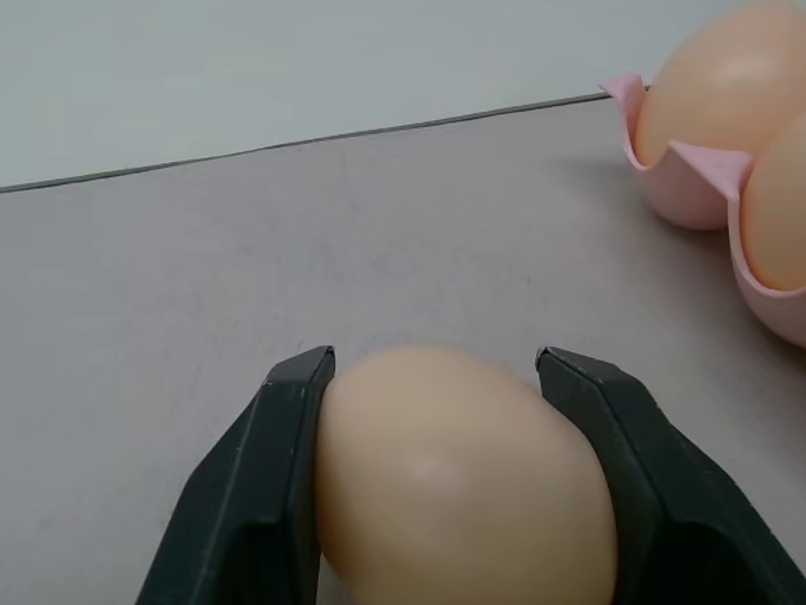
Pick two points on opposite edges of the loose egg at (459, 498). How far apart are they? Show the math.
Actual span ≈ 3.8 cm
Opposite edges: (317, 500), (611, 496)
Apparent span = √((611 - 317)² + (500 - 496)²) = 294 px
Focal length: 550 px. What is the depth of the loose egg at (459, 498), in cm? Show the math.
Distance from the camera = focal length · actual span / apparent span = 550 · 3.8 / 294 = 7.1 cm
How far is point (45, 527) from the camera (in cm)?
9.6
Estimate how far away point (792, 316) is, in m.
0.099
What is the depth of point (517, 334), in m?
0.125
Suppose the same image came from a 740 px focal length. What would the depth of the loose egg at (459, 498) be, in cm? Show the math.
Distance from the camera = focal length · actual span / apparent span = 740 · 3.8 / 294 = 9.6 cm
